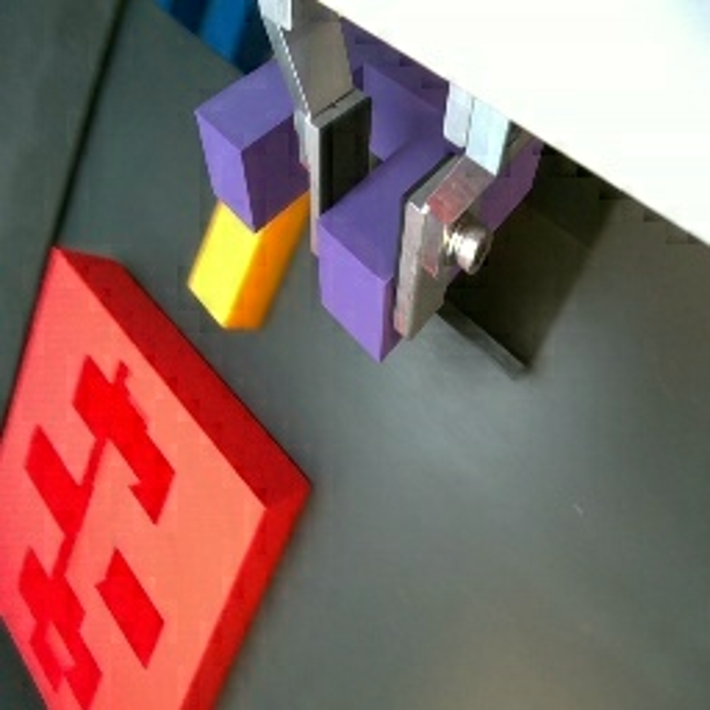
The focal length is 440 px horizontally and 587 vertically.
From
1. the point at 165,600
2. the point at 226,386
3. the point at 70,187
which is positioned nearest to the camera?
the point at 165,600

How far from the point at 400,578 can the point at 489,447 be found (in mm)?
82

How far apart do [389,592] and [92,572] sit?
22.4cm

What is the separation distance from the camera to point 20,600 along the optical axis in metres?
0.346

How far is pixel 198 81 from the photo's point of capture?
333mm

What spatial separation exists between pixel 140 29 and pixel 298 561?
0.348 metres

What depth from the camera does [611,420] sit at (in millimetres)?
216

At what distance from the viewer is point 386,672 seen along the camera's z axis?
0.878ft

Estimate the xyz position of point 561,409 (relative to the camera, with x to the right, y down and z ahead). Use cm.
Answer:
(11.2, 2.0, 22.6)

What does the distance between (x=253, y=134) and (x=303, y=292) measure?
0.406ft

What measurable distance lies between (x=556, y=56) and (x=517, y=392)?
18.9cm

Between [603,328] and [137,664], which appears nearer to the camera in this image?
[603,328]

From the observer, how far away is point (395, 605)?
265 mm

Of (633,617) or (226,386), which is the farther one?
(226,386)

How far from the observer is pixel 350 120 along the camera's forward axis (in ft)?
0.465

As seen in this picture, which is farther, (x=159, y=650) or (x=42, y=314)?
(x=42, y=314)

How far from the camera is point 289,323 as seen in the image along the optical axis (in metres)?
0.297

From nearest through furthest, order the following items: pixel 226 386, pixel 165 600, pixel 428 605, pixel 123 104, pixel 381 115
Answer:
pixel 381 115 → pixel 428 605 → pixel 165 600 → pixel 226 386 → pixel 123 104

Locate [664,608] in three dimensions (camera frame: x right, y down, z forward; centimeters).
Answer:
(15.2, 9.0, 20.6)

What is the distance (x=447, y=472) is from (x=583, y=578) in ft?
0.257

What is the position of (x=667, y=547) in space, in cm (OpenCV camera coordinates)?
(15.3, 6.8, 20.6)

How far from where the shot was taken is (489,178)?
0.389 feet

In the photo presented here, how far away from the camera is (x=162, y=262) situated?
0.349m
